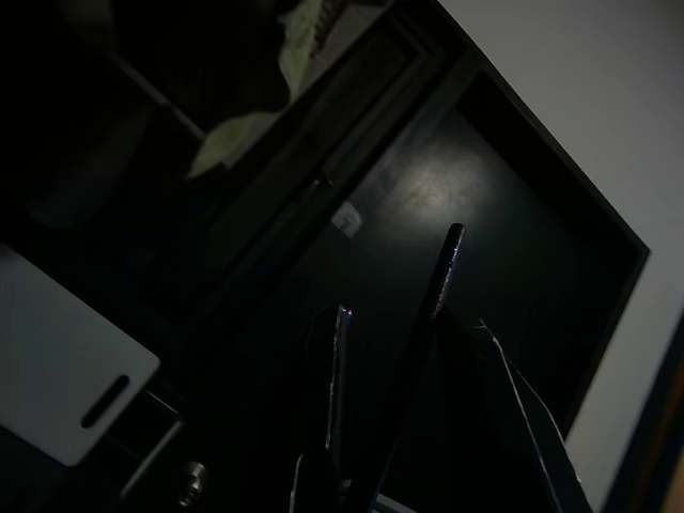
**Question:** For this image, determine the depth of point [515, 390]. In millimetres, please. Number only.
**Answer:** 74

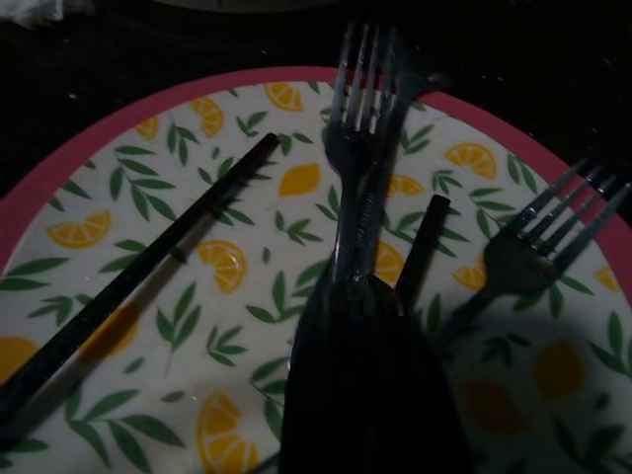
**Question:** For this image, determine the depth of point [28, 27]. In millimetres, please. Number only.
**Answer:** 204

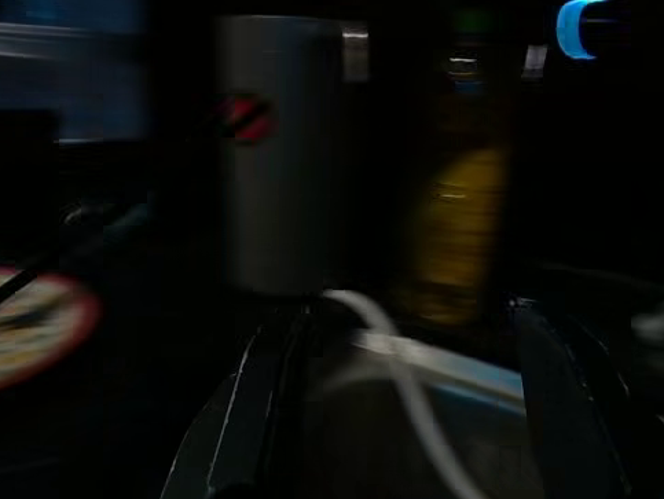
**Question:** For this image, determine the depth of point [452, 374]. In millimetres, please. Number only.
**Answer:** 448

